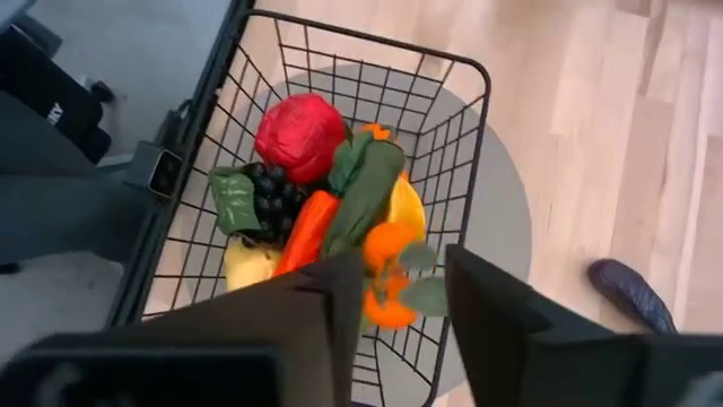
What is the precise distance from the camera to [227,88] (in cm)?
42.7

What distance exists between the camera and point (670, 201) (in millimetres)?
419

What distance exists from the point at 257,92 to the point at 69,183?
1.178 ft

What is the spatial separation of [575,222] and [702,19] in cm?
32.0

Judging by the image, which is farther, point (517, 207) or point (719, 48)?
point (719, 48)

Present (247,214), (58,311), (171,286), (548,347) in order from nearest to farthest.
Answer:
(548,347), (247,214), (171,286), (58,311)

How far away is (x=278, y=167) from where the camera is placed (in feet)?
1.09

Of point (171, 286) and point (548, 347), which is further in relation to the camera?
point (171, 286)

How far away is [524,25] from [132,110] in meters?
1.25

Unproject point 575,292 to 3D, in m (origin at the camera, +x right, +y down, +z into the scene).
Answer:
(0.236, 0.096, 0.398)

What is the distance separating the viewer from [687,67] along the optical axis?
44.9 cm

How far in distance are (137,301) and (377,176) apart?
28.2 centimetres

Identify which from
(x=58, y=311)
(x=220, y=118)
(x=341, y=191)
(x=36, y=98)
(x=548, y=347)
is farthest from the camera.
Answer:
(x=58, y=311)

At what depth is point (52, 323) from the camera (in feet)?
3.43

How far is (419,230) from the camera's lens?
33.6cm

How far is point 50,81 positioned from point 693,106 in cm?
102.9

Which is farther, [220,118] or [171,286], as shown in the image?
[220,118]

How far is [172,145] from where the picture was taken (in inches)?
14.77

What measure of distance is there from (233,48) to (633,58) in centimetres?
49.0

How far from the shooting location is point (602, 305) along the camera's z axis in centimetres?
39.7

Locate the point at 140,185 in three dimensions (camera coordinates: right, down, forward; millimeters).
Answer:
(-207, -17, 342)

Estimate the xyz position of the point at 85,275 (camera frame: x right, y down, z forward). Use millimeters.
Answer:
(-813, 210, 1070)

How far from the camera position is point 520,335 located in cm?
6.3
